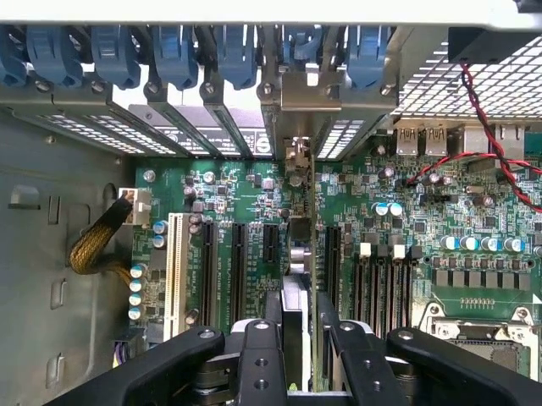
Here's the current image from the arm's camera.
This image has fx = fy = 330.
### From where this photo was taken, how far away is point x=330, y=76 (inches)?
It's 4.4 in away.

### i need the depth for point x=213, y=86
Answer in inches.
4.6 in from the camera.

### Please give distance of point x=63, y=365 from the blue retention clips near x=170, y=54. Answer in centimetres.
16.6 cm

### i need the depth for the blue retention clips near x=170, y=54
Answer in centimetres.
Somewhere near 10.3 cm.

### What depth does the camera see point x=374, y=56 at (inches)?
It's 3.9 in away.

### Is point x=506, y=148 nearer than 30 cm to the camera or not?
yes

